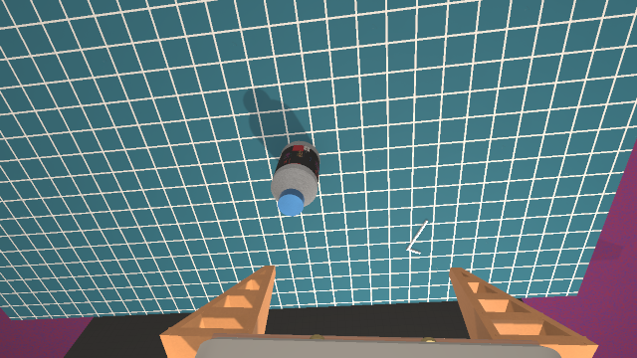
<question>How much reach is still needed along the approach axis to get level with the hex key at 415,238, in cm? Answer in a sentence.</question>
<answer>The remaining forward travel before the fingers are even with the hex key at 415,238 is 33.0 centimetres.</answer>
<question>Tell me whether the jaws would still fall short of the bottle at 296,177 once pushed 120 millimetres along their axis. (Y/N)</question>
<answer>Y.</answer>
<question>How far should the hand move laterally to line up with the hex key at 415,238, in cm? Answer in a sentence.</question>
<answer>The side offset from the fingertips to the hex key at 415,238 works out to 12.3 centimetres to the right.</answer>
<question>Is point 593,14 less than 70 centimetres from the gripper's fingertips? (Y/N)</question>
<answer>Y.</answer>
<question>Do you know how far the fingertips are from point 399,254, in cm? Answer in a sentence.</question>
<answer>The straight-line distance between the gripper tips and point 399,254 is 43.8 centimetres.</answer>
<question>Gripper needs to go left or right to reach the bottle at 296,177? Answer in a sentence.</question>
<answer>To line up with the bottle at 296,177, the gripper must shift left.</answer>
